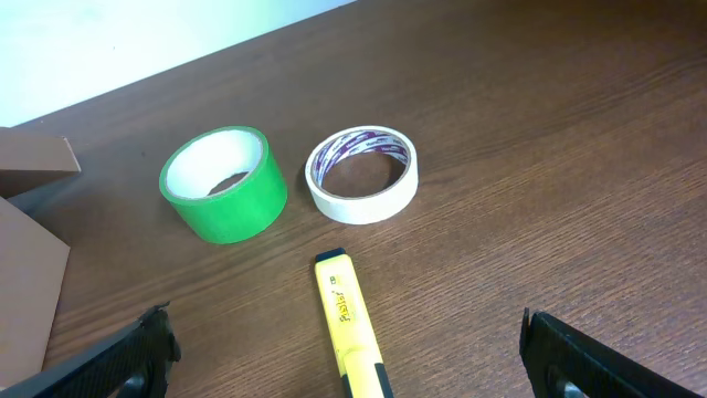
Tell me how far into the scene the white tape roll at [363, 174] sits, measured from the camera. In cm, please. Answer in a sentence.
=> That's 31.5 cm.
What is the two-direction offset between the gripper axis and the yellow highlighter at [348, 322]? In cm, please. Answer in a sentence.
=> It's 0.2 cm left and 8.4 cm down in the gripper's frame.
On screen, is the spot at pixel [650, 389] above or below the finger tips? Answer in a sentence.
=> The spot at pixel [650, 389] appears below the finger tips in the image.
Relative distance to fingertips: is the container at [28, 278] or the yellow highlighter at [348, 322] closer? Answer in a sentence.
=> That's the yellow highlighter.
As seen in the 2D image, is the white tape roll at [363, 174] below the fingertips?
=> No.
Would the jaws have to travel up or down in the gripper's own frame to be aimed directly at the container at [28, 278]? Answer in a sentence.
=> To aim directly at the container at [28, 278], the end effector must shift, in its own frame, down.
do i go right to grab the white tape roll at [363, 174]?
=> Yes.
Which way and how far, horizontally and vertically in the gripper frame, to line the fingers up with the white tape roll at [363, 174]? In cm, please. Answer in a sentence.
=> Aligning the claw with the white tape roll at [363, 174] in gripper coordinates takes 1.0 cm right and 4.1 cm down.
